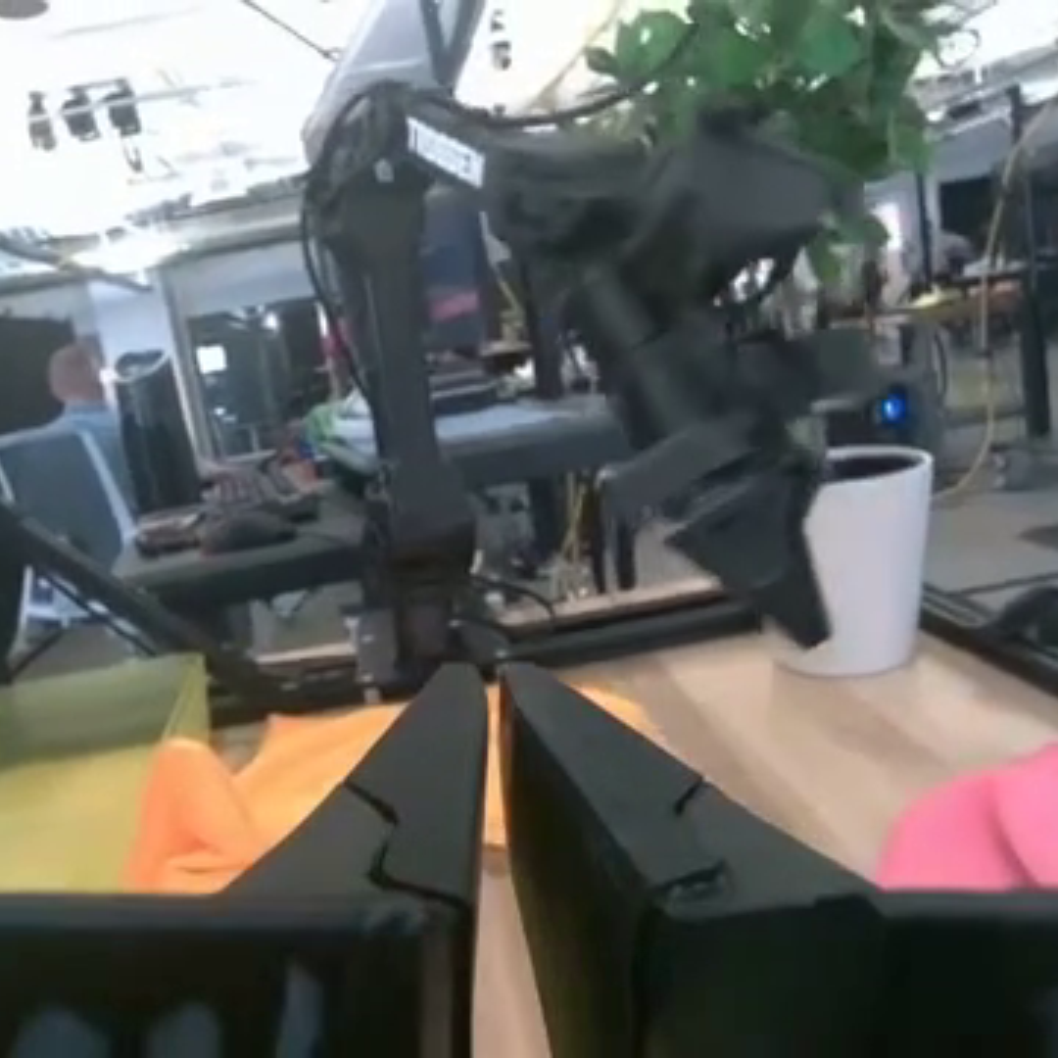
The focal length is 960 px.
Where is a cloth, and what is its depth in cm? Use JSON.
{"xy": [1056, 821], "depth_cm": 41.3}
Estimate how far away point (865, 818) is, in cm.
47.8
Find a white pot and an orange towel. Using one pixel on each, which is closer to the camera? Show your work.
White pot: pixel (868, 524), depth ≈ 61.5 cm
Orange towel: pixel (221, 818), depth ≈ 51.6 cm
Comparison: 51.6 < 61.5
Closer to the camera: orange towel
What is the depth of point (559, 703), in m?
0.093
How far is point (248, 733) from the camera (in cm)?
74.6
